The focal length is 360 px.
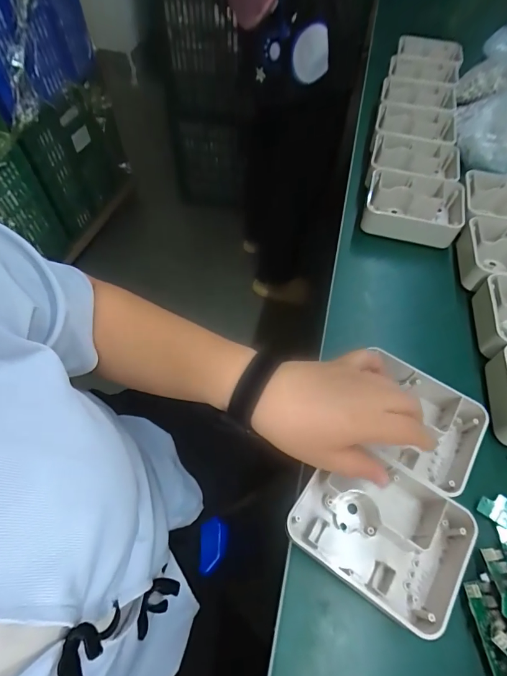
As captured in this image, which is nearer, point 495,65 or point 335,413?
point 335,413

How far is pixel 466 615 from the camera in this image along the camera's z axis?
28.9 centimetres

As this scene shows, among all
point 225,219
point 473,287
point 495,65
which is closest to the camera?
point 473,287

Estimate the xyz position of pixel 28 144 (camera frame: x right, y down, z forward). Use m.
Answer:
(-0.622, -0.536, 1.007)

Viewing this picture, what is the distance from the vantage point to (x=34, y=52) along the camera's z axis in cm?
97.3

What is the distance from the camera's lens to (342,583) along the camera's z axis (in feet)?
1.010

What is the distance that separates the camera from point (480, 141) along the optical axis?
54.3 centimetres

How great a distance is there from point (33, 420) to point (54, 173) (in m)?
1.169

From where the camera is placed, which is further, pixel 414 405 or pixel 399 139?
pixel 399 139

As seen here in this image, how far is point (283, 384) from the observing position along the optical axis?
0.927 feet

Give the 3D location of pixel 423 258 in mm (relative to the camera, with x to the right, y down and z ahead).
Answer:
(234, -110, 501)

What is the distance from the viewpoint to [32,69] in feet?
3.243

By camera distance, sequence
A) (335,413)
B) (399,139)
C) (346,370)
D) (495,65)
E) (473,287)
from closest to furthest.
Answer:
(335,413) → (346,370) → (473,287) → (399,139) → (495,65)

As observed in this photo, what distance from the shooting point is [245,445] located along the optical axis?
0.624 m

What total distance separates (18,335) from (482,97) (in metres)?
0.813

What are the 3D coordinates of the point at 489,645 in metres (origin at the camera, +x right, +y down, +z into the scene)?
(0.177, 0.230, 0.272)

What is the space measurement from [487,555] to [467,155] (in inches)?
21.47

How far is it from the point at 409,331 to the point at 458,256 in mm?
136

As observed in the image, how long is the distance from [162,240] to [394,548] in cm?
141.0

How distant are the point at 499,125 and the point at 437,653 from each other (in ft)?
2.231

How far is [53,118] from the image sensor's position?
3.411 feet

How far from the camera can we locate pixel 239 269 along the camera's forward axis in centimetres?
153.5

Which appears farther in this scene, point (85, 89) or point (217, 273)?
point (217, 273)
